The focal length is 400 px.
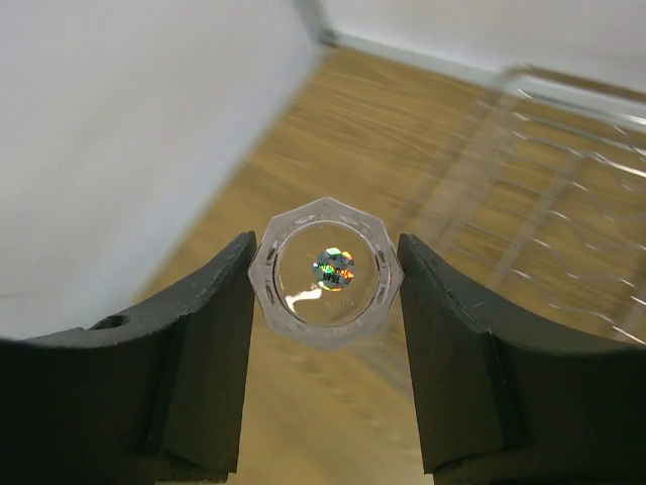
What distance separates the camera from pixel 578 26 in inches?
13.78

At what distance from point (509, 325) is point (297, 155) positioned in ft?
1.92

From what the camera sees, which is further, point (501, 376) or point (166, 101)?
point (166, 101)

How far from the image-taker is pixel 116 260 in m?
0.54

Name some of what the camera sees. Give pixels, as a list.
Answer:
- clear glass [325, 271]

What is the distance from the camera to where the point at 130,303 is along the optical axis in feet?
1.89

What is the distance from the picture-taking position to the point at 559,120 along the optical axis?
0.46 metres

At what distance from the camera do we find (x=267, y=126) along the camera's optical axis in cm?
64.1

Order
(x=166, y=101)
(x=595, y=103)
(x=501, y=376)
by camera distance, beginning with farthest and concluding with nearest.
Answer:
(x=166, y=101) → (x=595, y=103) → (x=501, y=376)

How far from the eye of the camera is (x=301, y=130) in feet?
2.14

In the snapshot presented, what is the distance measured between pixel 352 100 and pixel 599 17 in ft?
1.18

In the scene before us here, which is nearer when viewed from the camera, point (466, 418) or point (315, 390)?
point (466, 418)

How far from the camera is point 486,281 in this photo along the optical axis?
1.400 feet

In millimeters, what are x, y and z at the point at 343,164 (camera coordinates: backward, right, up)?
(-598, 24, 122)

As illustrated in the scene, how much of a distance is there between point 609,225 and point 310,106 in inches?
18.25

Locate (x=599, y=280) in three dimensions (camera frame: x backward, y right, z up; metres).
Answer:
(-0.387, 0.269, -0.035)

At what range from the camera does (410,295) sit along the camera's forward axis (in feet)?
0.41

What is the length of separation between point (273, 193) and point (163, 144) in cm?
17.0
